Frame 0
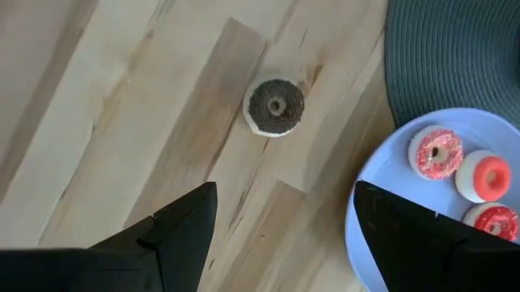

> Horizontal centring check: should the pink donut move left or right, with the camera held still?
left
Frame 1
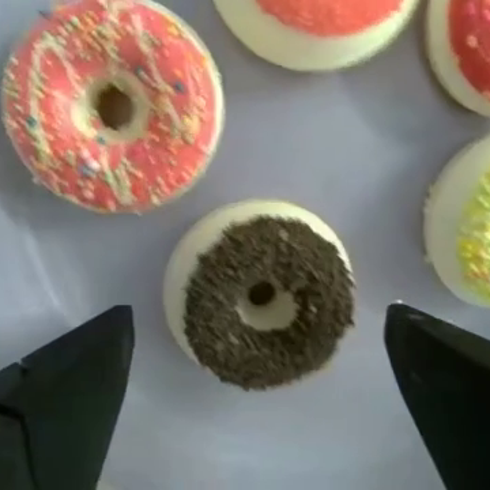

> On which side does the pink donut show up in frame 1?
left
